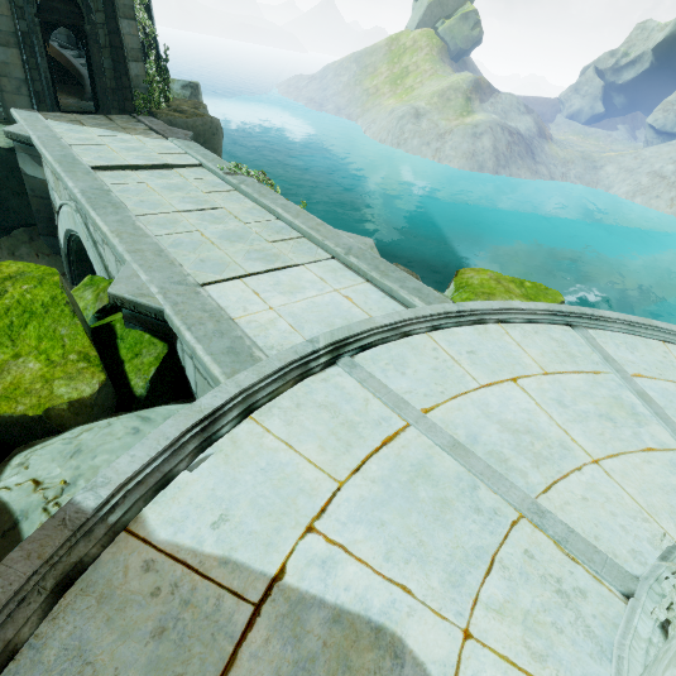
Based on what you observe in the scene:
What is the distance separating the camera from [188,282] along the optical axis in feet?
20.3

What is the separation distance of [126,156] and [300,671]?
39.6 ft

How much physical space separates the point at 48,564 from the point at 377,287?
5.79m

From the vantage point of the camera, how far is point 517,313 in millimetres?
6974

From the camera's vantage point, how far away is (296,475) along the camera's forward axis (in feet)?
13.0

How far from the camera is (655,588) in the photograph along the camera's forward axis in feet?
11.3

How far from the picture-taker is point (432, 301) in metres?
6.80

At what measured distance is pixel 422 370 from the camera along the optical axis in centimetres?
550

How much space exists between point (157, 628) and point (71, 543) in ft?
2.94

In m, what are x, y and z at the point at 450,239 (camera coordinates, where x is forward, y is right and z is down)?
(36.43, 10.39, -9.12)

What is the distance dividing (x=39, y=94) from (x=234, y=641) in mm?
17133

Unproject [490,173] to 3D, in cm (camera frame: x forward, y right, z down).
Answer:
(4124, 1611, -1731)

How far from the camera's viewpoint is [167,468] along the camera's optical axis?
12.4ft

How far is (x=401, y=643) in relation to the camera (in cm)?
297

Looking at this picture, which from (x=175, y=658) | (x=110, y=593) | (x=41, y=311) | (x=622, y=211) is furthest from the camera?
(x=622, y=211)

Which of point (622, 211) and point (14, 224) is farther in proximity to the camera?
point (622, 211)

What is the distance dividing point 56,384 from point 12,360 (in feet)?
2.31

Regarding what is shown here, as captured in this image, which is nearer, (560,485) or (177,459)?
(177,459)

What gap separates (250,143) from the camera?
56219 millimetres

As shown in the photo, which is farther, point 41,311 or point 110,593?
point 41,311

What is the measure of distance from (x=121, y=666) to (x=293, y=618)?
110 centimetres

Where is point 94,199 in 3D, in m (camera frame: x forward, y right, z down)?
(8.14, -4.81, -2.77)

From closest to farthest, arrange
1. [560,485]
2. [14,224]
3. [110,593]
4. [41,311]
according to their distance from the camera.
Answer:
[110,593] < [560,485] < [41,311] < [14,224]
